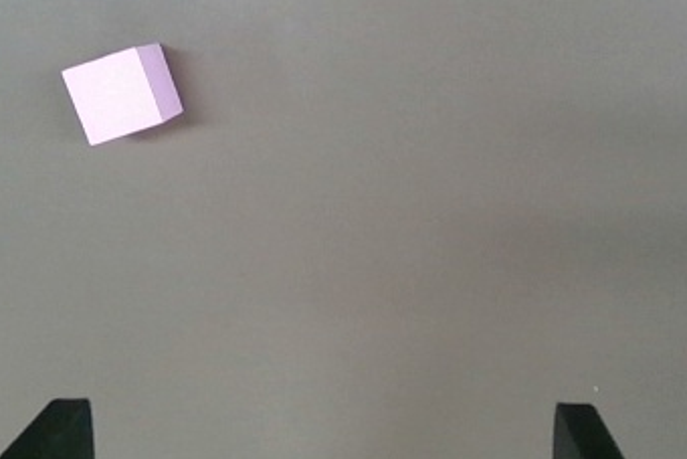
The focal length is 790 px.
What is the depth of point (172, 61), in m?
0.640
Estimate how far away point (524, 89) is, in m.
0.632
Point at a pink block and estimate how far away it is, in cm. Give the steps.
Pixel: (120, 92)
Edges: (78, 108), (170, 78)
Apparent size = sqrt((170 - 78)^2 + (108 - 78)^2) = 97 px
Real size: about 7.3 cm
Distance = focal length * real size / apparent size = 790 * 7.3 / 97 = 59.5 cm
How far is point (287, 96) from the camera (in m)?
0.641
